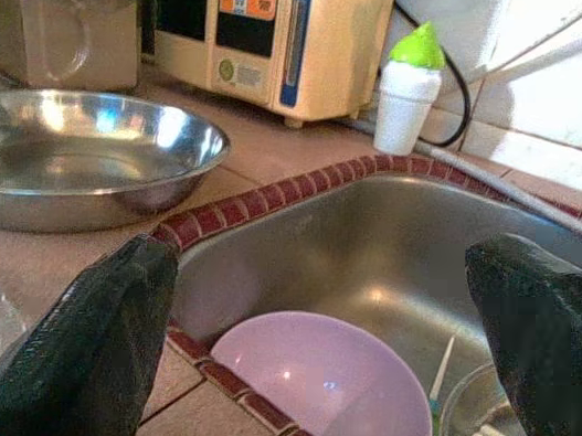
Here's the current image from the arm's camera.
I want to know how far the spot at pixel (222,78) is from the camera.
43.7 cm.

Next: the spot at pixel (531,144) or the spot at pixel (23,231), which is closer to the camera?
The spot at pixel (23,231).

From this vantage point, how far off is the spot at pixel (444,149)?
46.4 cm.

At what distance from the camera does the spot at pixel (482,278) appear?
9.4 cm.

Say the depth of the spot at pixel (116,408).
6.6 cm.

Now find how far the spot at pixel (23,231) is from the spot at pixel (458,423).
26.5 cm.

